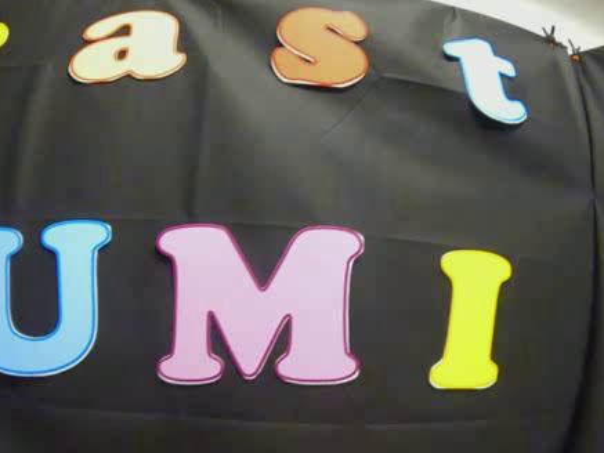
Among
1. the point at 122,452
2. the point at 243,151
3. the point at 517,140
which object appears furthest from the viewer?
the point at 517,140

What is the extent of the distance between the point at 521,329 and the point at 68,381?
0.930 meters

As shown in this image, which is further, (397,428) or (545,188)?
(545,188)

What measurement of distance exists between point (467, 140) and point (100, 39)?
2.777ft

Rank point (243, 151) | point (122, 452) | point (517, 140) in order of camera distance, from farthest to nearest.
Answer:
point (517, 140) > point (243, 151) > point (122, 452)

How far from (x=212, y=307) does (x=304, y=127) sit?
0.444m

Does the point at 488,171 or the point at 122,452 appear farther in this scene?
the point at 488,171

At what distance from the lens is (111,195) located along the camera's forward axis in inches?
31.45

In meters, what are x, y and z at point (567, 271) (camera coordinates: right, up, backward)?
(0.625, -0.076, -0.942)

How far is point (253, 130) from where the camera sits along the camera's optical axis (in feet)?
2.878

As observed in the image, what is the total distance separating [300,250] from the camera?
0.830 m

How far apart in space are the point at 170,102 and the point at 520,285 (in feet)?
2.749

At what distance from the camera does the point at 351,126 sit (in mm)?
923

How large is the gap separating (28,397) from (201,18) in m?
0.991

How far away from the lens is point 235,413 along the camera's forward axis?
2.416ft

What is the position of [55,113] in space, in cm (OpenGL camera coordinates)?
(-48.3, 30.2, -81.9)

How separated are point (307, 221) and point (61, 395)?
0.591 metres

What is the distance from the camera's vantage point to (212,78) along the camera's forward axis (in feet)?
2.930

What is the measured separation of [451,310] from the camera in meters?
0.858

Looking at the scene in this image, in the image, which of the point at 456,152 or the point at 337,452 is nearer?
the point at 337,452

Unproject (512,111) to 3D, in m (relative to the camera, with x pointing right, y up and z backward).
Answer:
(0.522, 0.370, -1.040)

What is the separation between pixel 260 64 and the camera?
3.038 feet

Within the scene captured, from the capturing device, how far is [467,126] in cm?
98.5
